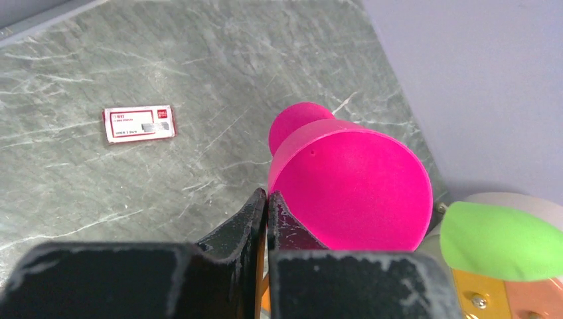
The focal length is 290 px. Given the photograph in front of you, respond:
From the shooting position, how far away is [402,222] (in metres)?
0.158

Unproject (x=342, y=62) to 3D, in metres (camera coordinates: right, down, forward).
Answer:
(0.108, -0.170, 0.495)

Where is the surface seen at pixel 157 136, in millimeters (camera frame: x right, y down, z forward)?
(-137, -28, 319)

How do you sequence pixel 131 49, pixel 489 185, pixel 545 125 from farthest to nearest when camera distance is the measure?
pixel 489 185, pixel 545 125, pixel 131 49

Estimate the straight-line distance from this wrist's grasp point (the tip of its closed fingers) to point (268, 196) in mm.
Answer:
16

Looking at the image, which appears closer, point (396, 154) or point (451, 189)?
point (396, 154)

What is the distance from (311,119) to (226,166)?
154mm

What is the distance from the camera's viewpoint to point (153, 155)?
0.331 metres

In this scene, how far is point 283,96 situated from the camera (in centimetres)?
42.8

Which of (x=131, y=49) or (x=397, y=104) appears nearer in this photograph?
(x=131, y=49)

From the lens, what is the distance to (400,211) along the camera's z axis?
16.1 centimetres

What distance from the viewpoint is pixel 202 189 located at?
36.1 centimetres

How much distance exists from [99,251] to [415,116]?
66.0cm

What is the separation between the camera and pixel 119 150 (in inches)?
12.29

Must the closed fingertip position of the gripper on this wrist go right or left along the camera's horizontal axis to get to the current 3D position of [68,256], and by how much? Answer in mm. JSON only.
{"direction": "left", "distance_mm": 19}

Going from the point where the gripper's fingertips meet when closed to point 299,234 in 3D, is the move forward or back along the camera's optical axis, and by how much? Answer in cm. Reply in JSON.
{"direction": "back", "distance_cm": 6.1}

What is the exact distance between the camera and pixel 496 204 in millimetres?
517

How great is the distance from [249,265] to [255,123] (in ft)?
1.128

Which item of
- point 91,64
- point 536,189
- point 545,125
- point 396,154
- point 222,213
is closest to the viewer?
point 396,154

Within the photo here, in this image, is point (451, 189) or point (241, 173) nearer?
point (241, 173)

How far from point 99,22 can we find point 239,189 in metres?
0.246

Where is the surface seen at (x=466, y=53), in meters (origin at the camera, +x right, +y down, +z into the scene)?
(0.308, -0.179, 0.470)

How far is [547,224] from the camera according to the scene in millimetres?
277

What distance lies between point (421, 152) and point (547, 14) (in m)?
0.302

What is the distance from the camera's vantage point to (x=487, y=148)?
550 mm

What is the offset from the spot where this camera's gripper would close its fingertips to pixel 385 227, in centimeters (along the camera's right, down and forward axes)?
(6.6, 2.0, 1.4)

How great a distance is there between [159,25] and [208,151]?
0.524ft
